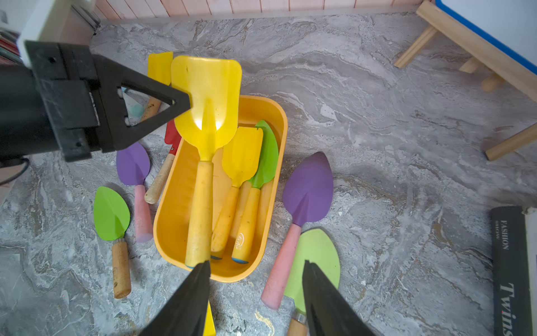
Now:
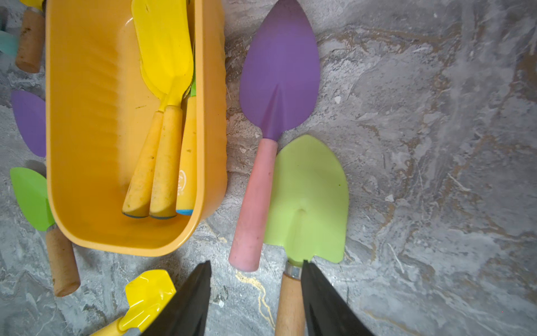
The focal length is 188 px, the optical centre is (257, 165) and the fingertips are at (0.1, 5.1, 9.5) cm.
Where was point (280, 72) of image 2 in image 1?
[310, 187]
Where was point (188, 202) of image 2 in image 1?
[244, 254]
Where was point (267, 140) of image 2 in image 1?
[296, 226]
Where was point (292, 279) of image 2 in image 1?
[298, 322]
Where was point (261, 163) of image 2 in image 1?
[291, 239]
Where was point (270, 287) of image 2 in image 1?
[278, 328]
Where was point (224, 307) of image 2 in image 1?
out of view
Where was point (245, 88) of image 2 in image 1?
[288, 189]
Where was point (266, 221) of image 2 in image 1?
[288, 277]
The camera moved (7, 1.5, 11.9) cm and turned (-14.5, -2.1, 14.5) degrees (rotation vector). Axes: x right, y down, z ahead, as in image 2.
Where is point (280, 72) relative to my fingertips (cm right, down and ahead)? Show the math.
In image 1: (310, 187)
Lens distortion: small, but non-square pixels can throw off triangulation
Estimated depth ≈ 17.0 cm
Right of the camera ≈ 2.1 cm
Down from the camera ≈ -7.9 cm
From the fingertips = (right, down, depth) − fingertips = (2.1, -7.9, 17.0) − (0.1, 5.1, 9.5) = (2.0, -13.0, 7.5) cm
Would closing now pinch that exact spot? no
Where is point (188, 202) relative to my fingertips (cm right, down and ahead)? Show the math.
In image 1: (244, 254)
Lens distortion: small
Without the rotation = (244, 254) rotated by (14.5, 2.1, -14.5) degrees = (267, 201)
Shift in x = 267 − 188 = 79 px
Pixels from centre = 267 − 257 = 10 px
Depth = (focal length × move right − pixels from centre × move ahead) ÷ shift = (188 × 7 − 10 × 11.9) ÷ 79 = (1316 − 119) ÷ 79 = 1197 ÷ 79 = 15.2 cm
Right of the camera ≈ -5.6 cm
Down from the camera ≈ 2.8 cm
From the fingertips = (right, down, depth) − fingertips = (-5.6, 2.8, 15.2) − (0.1, 5.1, 9.5) = (-5.7, -2.3, 5.7) cm
Would closing now pinch that exact spot? no
